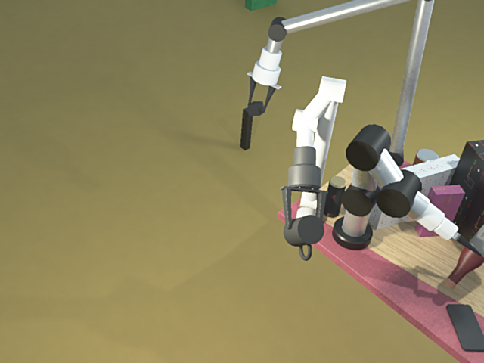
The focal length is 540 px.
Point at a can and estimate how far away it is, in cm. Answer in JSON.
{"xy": [334, 197], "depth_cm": 163.3}
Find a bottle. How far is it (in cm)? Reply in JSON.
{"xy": [467, 260], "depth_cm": 140.4}
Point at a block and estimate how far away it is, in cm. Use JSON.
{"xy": [255, 108], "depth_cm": 178.4}
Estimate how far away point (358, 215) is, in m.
1.51
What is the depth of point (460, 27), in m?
4.51
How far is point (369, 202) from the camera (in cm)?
146.4
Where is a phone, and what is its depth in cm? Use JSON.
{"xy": [466, 327], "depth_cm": 139.6}
